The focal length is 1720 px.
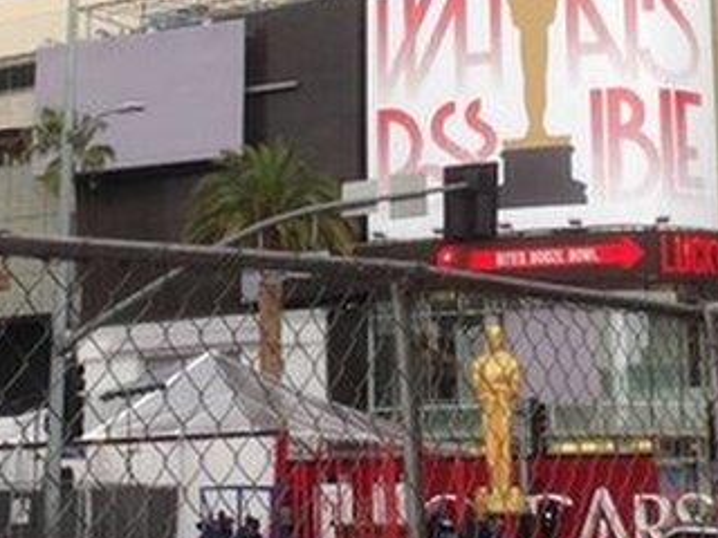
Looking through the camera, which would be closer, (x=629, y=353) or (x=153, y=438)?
(x=153, y=438)

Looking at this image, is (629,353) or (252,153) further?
(252,153)

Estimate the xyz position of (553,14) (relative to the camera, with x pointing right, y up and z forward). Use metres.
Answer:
(5.73, 7.52, 50.59)

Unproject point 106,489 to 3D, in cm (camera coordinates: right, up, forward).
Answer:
(-70, -62, 481)

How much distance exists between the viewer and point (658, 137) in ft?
164

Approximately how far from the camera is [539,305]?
5.13 m

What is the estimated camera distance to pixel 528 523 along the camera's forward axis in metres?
5.91

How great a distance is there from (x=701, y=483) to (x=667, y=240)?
143 feet

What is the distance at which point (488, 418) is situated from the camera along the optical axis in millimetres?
5918

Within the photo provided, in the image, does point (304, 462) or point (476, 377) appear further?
point (304, 462)

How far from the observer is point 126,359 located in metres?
5.99

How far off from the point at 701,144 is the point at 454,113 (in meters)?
7.38

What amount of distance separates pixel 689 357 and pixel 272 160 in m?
41.7

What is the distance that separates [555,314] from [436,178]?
44.8m

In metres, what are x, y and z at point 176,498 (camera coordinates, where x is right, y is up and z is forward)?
(-0.55, -0.70, 5.24)

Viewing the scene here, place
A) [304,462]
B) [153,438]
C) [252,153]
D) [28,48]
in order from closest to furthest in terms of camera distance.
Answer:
[153,438] < [304,462] < [252,153] < [28,48]

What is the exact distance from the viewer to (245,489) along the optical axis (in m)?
6.69

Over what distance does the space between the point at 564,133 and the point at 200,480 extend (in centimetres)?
4458

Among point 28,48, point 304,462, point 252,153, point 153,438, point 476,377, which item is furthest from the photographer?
point 28,48

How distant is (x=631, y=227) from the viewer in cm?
4926

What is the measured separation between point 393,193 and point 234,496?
753 inches

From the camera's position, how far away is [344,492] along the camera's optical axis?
9388 millimetres

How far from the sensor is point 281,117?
52806 millimetres
